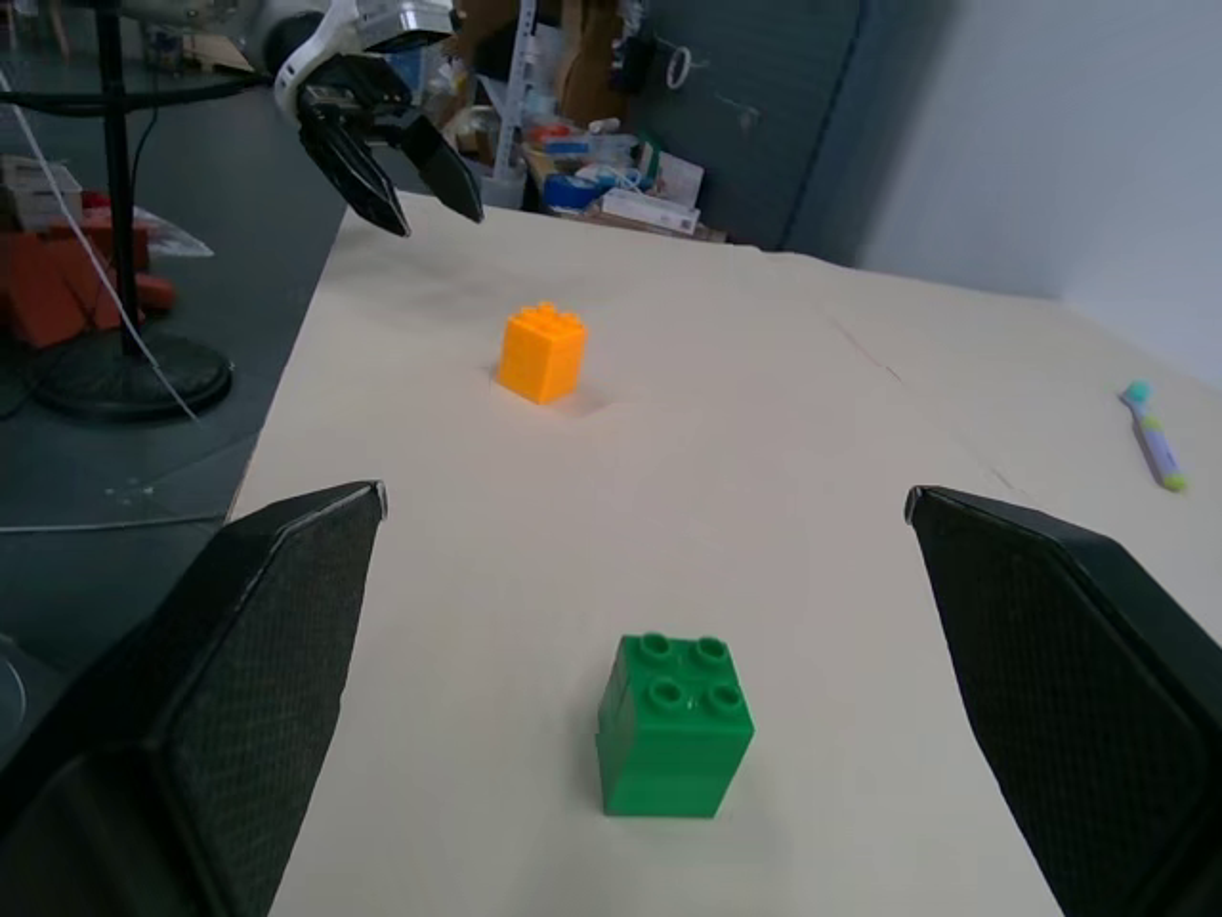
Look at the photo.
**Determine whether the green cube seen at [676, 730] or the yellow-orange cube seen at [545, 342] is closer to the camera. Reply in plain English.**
Of the green cube seen at [676, 730] and the yellow-orange cube seen at [545, 342], nearest the camera position is the green cube.

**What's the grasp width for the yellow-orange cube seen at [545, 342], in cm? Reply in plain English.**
The yellow-orange cube seen at [545, 342] is roughly 4.1cm across.

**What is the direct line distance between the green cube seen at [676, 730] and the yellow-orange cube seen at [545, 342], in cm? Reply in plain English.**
A straight line from the green cube seen at [676, 730] to the yellow-orange cube seen at [545, 342] would be 22.3cm long.

